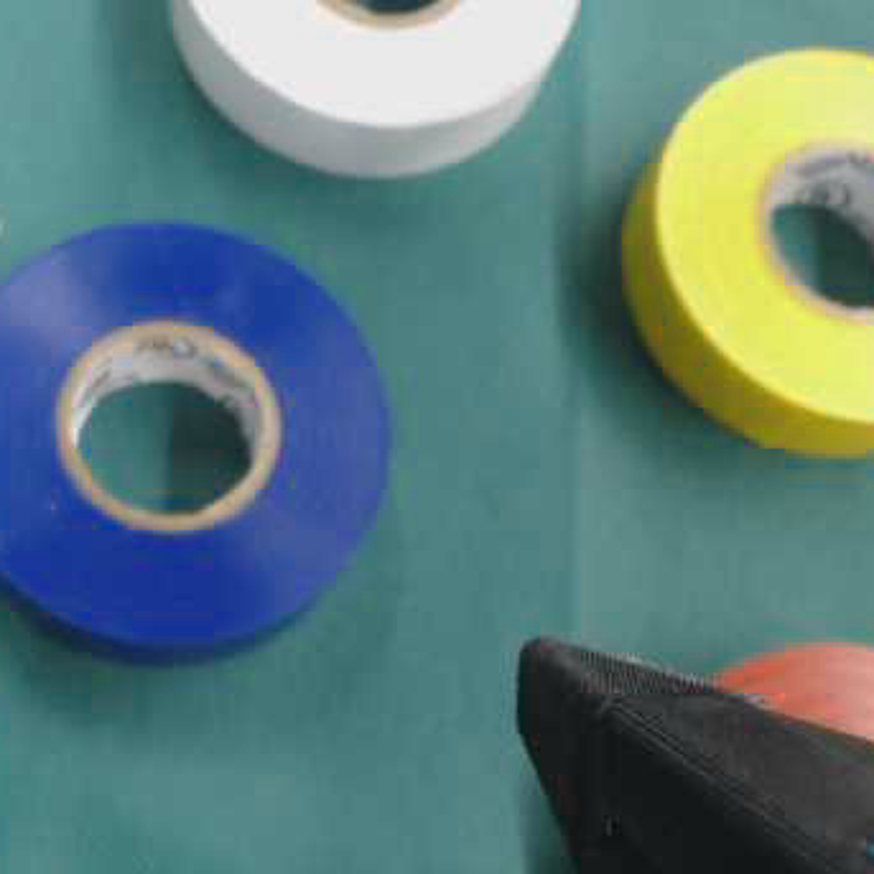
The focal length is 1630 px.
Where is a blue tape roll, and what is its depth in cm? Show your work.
Pixel: (128, 304)
Opposite edges: (69, 629), (259, 248)
Size in pixels = √((259 - 69)² + (629 - 248)²) = 426 px
Physical size ≈ 7.4 cm
Depth = focal length × physical size / size in pixels = 1630 × 7.4 / 426 = 28.3 cm
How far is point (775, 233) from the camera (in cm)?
31.3
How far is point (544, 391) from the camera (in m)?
0.298
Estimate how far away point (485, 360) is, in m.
0.298
